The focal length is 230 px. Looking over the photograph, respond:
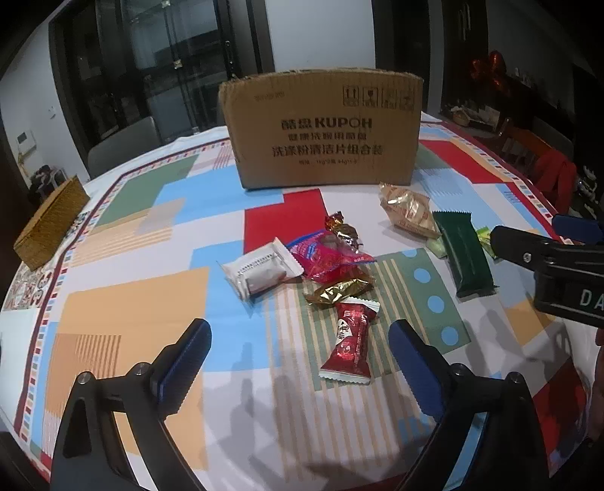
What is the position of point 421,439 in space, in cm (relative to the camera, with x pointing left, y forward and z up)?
(-8.3, 10.5, -12.4)

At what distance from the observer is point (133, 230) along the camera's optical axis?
0.29 m

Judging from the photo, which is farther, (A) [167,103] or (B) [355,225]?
(A) [167,103]

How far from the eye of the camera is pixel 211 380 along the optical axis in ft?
0.49

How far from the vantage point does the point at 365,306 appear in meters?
0.17

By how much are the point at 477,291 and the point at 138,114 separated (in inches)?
76.06

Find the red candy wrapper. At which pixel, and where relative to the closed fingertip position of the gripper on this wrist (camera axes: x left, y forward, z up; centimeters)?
(349, 340), offset (-3.4, 1.7, -2.2)

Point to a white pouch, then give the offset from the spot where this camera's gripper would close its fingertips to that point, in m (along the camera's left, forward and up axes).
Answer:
(260, 268), offset (0.031, 0.055, 0.025)

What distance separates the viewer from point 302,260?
196 mm

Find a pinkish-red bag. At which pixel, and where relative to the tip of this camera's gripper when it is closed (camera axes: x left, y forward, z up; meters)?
[328, 257], offset (-0.023, 0.050, 0.034)

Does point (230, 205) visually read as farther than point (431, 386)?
Yes

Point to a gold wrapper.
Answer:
[339,289]

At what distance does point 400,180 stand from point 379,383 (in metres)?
0.25

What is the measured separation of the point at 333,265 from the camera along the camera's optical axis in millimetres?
176

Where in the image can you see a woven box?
(51, 223)

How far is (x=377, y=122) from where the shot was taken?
0.22 m

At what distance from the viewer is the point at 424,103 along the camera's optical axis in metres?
2.04

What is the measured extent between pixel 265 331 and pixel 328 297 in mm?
56

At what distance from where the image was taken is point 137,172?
48.5cm

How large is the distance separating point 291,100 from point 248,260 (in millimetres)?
177

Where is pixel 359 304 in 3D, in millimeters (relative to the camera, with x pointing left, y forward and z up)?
(-44, 166, -35)

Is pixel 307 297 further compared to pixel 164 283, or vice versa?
pixel 164 283
